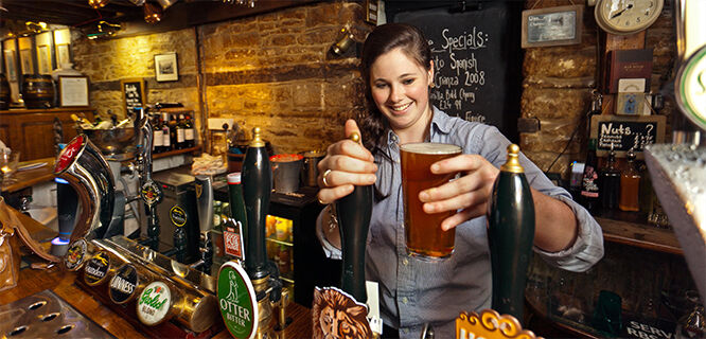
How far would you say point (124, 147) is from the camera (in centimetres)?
295

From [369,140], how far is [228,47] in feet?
10.6

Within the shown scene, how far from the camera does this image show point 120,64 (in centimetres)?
537

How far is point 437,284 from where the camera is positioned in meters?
1.35

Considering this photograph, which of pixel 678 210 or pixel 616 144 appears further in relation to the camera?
pixel 616 144

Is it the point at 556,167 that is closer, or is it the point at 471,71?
the point at 556,167

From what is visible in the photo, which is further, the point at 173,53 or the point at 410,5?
the point at 173,53

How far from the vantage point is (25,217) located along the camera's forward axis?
206 centimetres

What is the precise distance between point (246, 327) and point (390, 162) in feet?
2.80

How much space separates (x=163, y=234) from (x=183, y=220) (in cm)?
121

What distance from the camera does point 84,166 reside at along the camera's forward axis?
1.29 meters

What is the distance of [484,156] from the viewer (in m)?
1.39

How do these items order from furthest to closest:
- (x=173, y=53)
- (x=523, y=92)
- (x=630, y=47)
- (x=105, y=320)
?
1. (x=173, y=53)
2. (x=523, y=92)
3. (x=630, y=47)
4. (x=105, y=320)

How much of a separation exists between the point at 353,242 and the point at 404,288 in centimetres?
68

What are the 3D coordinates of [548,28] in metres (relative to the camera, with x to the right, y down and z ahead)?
(1.33, -0.96, 2.59)

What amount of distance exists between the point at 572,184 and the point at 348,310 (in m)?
2.31

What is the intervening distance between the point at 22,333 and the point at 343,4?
3.14m

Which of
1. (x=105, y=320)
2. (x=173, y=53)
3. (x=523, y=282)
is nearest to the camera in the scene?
(x=523, y=282)

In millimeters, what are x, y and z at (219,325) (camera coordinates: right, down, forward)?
(-354, 416, 1012)

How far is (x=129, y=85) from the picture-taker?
528 centimetres

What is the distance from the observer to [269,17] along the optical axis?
12.7 feet

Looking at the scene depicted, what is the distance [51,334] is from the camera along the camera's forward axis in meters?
1.01

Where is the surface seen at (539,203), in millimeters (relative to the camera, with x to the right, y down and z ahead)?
(424, 78, 867)
